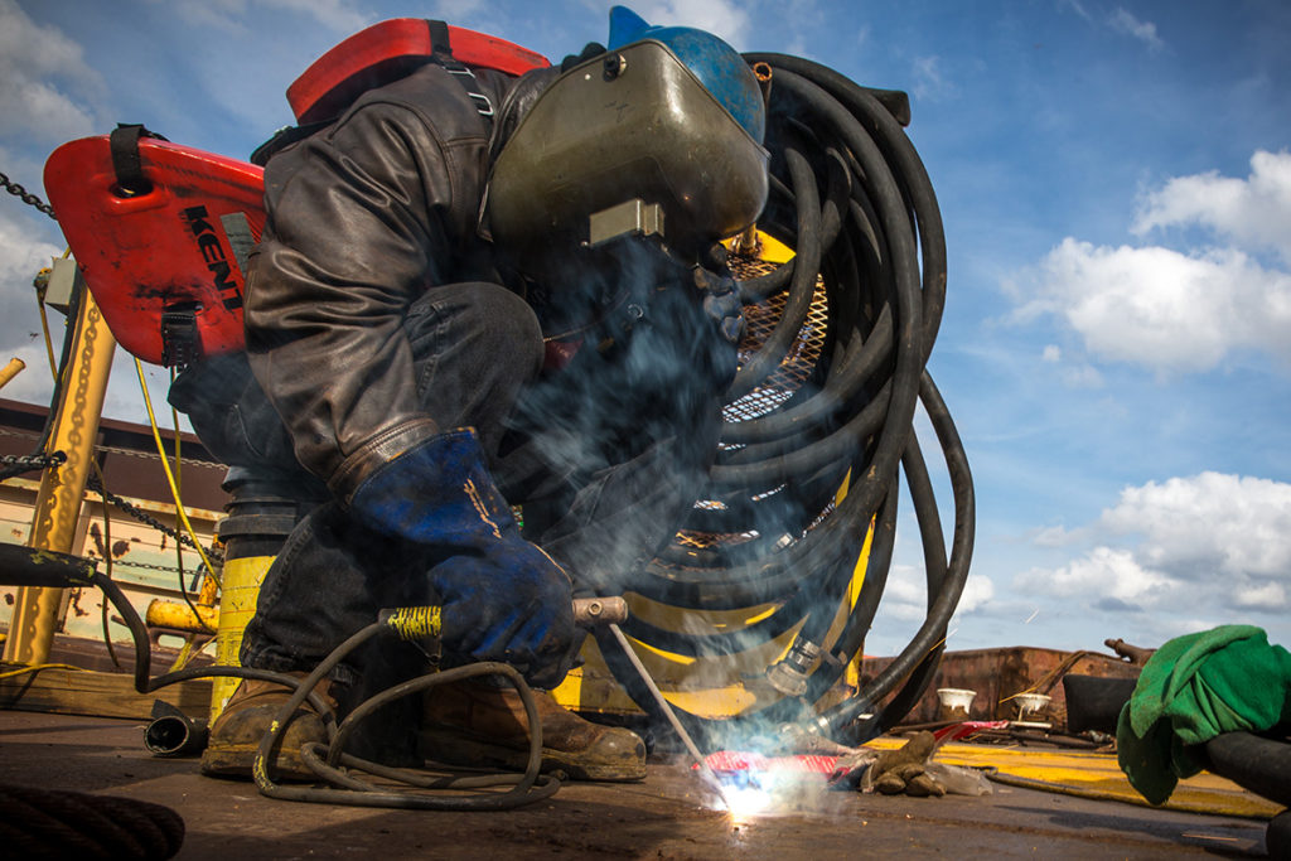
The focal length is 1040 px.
How far does the blue welding glove at pixel column 474, row 556 extend at its longest? -> Around 32 cm
how far is the blue welding glove at pixel column 474, row 556 from the leather sleeve at pixel column 362, row 269 in real life -> Around 40 cm
How wide is the leather sleeve at pixel column 362, row 269, so I know how far to open the claw? -> Around 24 cm
Where along the depth axis is the blue welding glove at pixel column 474, row 556, counting from the camera? -> Around 124 cm
